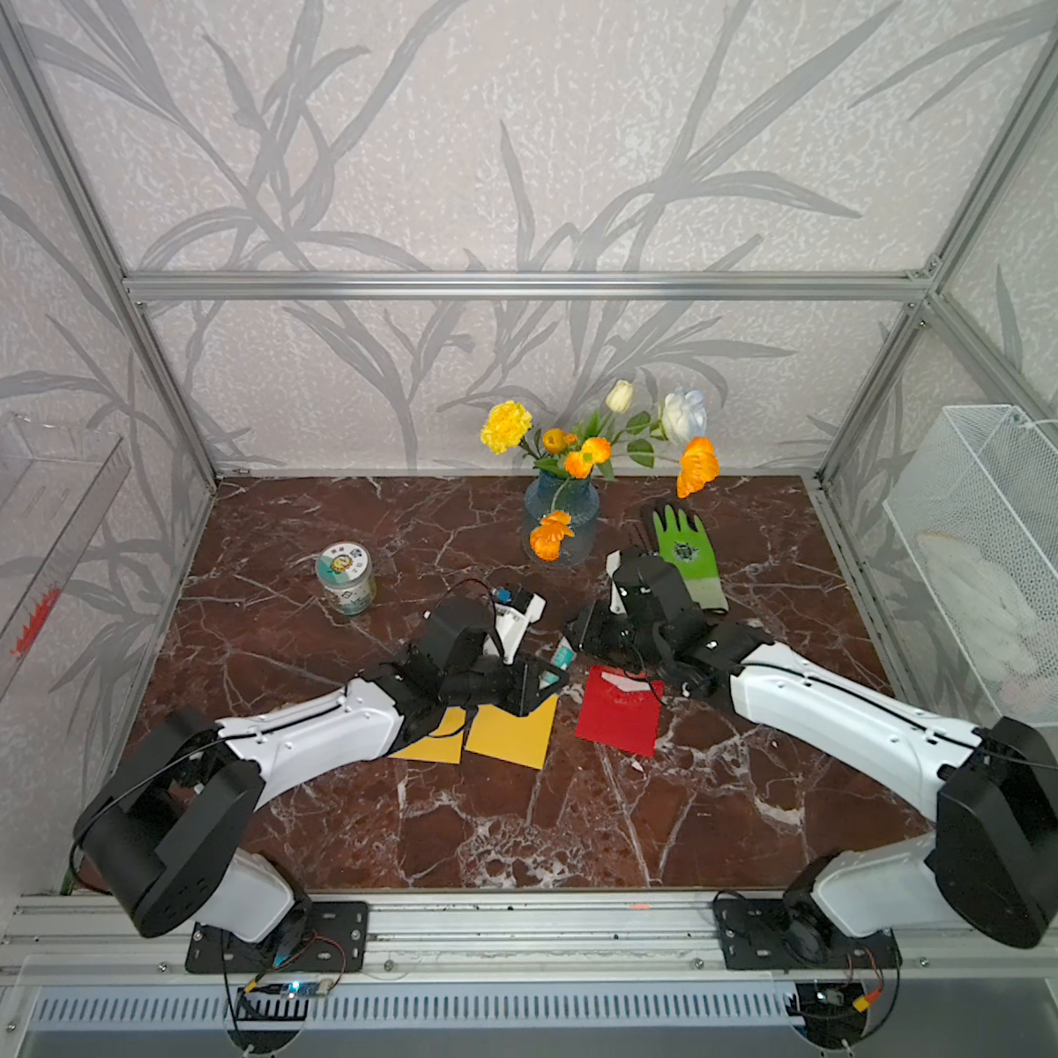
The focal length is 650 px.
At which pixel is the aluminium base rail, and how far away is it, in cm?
(30, 937), 76.2 cm
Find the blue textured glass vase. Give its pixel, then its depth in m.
(577, 497), 1.014 m
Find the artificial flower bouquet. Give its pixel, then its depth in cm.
(680, 432), 83.2 cm
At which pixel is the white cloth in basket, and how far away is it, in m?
(981, 604), 0.783 m
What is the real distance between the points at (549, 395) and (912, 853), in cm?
83.1
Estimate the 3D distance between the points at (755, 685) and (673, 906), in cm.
38.8
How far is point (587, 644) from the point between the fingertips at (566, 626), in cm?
10.9
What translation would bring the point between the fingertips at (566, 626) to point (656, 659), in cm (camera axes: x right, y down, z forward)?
7.3, 0.9, -17.7
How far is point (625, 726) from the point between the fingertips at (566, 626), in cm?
19.2
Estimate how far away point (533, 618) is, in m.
0.778
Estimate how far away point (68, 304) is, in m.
0.874
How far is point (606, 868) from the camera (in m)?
0.800
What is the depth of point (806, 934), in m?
0.652
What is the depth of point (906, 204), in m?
0.893
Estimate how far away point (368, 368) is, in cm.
109.4
